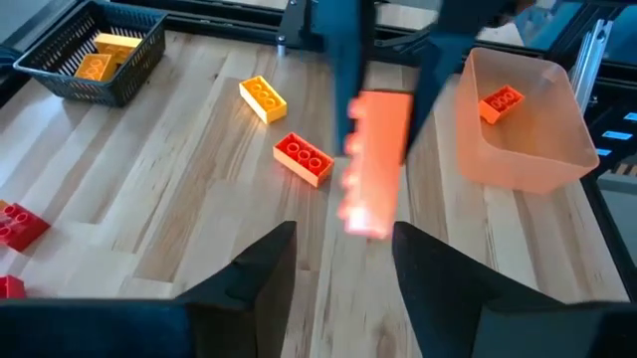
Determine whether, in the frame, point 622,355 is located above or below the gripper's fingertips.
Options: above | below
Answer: below
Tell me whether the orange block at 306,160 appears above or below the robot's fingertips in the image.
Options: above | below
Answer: above
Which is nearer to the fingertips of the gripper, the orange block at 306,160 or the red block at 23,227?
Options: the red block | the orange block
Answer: the orange block
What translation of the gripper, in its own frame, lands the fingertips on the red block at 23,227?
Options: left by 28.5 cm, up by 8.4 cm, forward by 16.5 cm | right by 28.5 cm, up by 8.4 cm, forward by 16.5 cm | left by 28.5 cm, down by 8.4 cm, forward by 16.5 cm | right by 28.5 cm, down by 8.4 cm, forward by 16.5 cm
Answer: left by 28.5 cm, down by 8.4 cm, forward by 16.5 cm
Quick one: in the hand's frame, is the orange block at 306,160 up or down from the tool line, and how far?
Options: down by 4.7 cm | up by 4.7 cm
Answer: down by 4.7 cm
